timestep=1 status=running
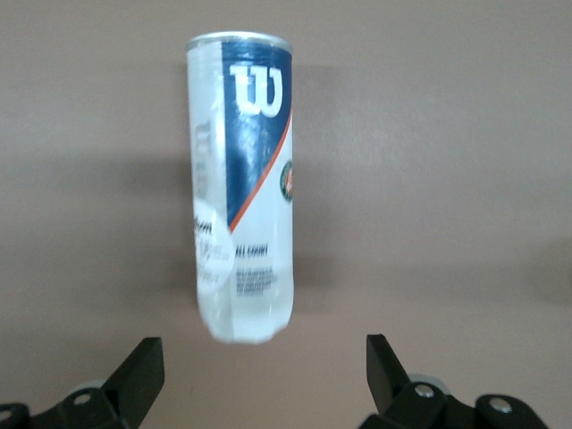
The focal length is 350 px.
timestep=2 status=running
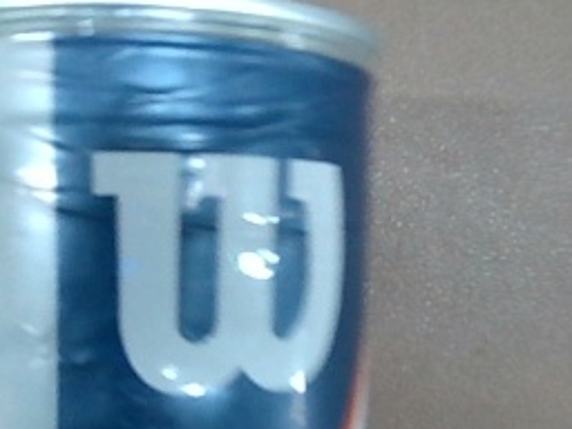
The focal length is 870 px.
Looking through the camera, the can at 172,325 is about 10.5 centimetres away.
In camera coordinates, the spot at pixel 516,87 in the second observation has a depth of 17.6 centimetres.
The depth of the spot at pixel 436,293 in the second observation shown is 17.5 centimetres.
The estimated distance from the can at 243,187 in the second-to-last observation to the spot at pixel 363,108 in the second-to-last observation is 13.2 centimetres.
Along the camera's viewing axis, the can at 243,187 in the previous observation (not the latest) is 21.6 centimetres out.
